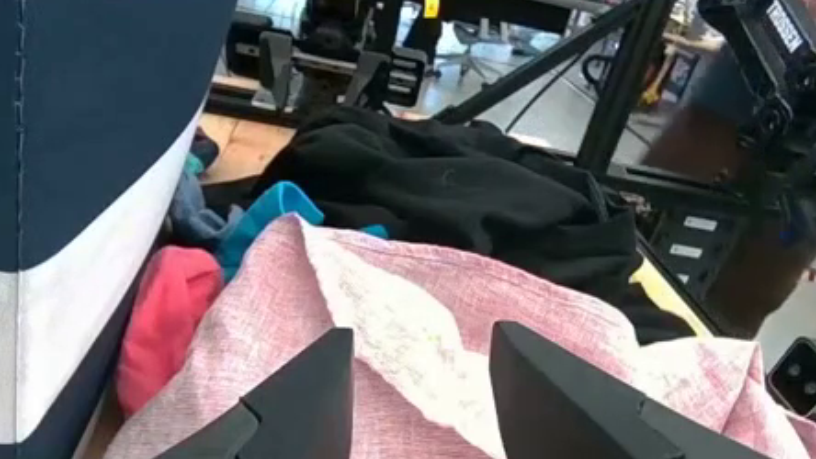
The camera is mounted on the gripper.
whats the distance gripper tips -> the big black garment @ column 464, row 190
In meters, please. Answer in JSON.
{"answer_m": 0.302}
How far must you still advance to be level with the pink cloth @ column 181, row 283, in meters? Answer in JSON.
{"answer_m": 0.187}
Work out how far left or right the pink cloth @ column 181, row 283 is from the claw. In meters, please. Answer in JSON. Positive means right.
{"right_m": -0.110}
